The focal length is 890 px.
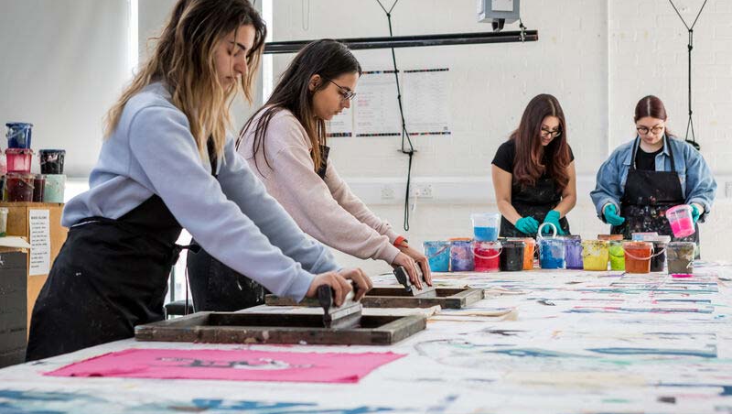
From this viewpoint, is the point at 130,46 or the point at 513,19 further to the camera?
the point at 130,46

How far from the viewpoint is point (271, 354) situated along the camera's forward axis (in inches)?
54.5

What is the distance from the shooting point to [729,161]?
5.55 meters

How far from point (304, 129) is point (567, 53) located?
11.8 ft

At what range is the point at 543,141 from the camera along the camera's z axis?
172 inches

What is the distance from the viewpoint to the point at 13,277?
3.55 meters

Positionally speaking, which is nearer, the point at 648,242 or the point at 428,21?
the point at 648,242

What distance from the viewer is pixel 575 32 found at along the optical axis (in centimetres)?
572

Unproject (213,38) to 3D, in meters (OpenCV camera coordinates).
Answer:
(-0.31, -0.34, 1.80)

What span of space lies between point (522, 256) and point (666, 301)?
127cm

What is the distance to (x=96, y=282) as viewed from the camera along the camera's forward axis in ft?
5.77

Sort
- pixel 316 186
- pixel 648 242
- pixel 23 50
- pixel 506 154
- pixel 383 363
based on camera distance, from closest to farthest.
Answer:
pixel 383 363, pixel 316 186, pixel 648 242, pixel 506 154, pixel 23 50

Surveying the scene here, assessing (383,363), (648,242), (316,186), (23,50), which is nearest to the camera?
(383,363)

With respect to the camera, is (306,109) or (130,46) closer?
(306,109)

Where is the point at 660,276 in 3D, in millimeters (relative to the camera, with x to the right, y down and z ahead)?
(989, 232, 3014)

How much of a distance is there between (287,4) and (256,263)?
4803mm

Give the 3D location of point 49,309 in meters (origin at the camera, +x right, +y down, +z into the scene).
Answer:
(-0.63, 0.20, 1.76)

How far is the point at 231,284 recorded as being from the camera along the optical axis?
2323 millimetres

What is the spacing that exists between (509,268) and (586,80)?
2662 mm

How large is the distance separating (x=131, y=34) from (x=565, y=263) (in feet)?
12.8

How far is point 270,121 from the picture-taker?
248 centimetres

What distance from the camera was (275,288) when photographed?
61.0 inches

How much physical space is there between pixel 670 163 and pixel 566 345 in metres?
3.26
